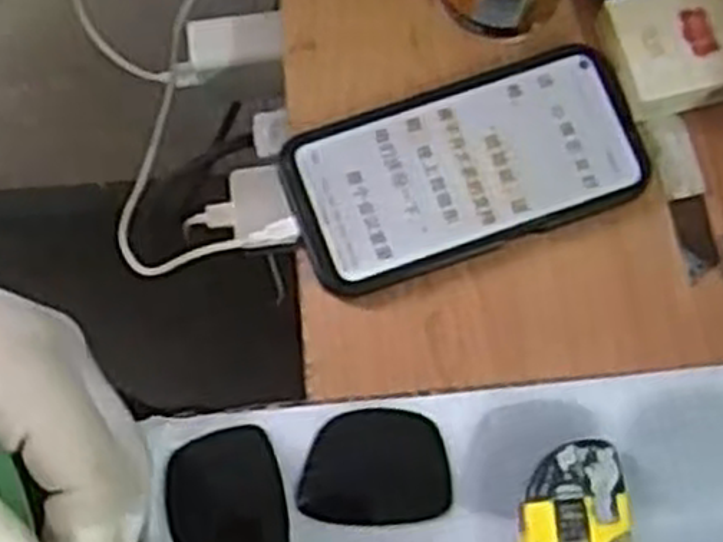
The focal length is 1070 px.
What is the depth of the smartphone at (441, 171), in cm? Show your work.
Edge pixels: (298, 227), (631, 115)
Actual span parallel to the image plane ≈ 16.5 cm
Apparent span = √((631 − 298)² + (227 − 115)²) = 351 px
Depth = focal length × actual span ÷ apparent span = 1070 × 16.5 ÷ 351 = 50.3 cm
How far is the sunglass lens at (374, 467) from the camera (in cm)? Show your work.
Edge pixels: (298, 484), (452, 484)
Actual span parallel to the image plane ≈ 5.7 cm
Apparent span = 452 − 298 = 154 px
Depth = focal length × actual span ÷ apparent span = 1070 × 5.7 ÷ 154 = 39.6 cm
